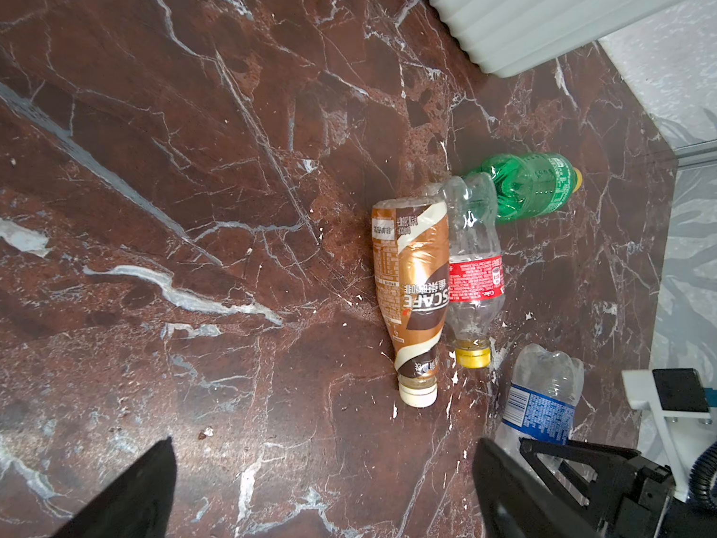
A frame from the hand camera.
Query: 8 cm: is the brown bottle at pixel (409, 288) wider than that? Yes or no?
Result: no
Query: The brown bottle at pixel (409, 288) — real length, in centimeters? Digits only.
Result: 16.7
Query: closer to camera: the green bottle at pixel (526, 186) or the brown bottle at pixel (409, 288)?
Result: brown bottle
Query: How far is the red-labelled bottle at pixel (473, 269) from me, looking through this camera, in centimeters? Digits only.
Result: 26.3
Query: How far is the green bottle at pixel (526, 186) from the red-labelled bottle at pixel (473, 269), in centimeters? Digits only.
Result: 9.5
